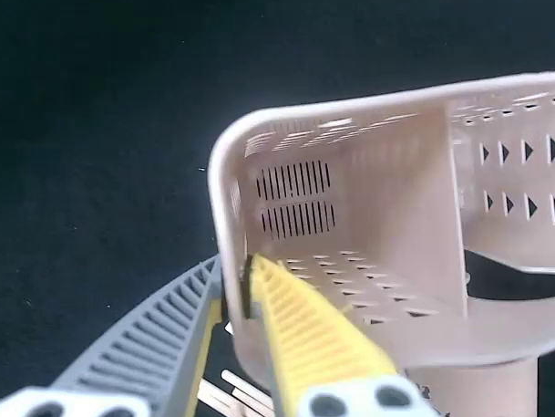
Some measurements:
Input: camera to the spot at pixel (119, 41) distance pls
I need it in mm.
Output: 279 mm
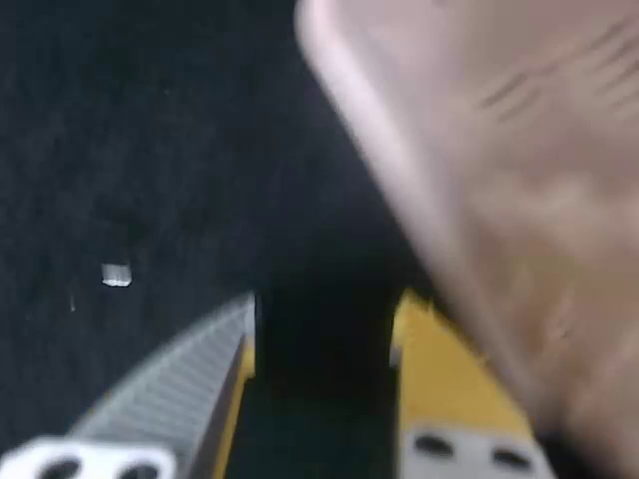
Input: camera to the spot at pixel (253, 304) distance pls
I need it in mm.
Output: 117 mm
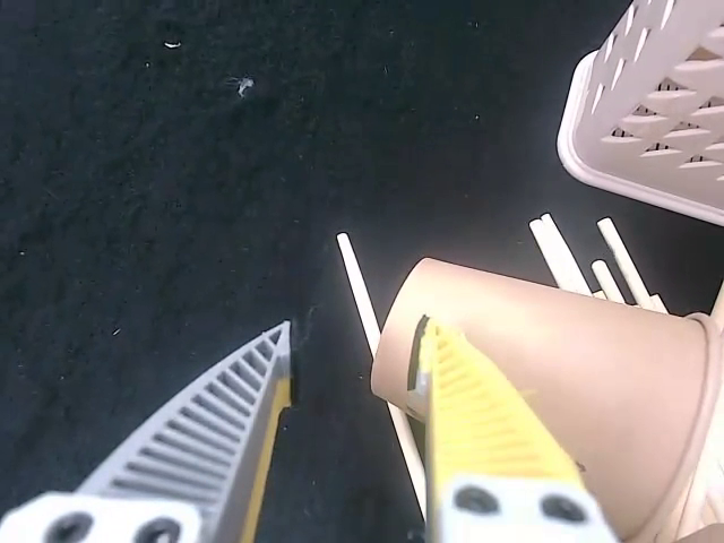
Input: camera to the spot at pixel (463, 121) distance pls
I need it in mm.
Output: 236 mm
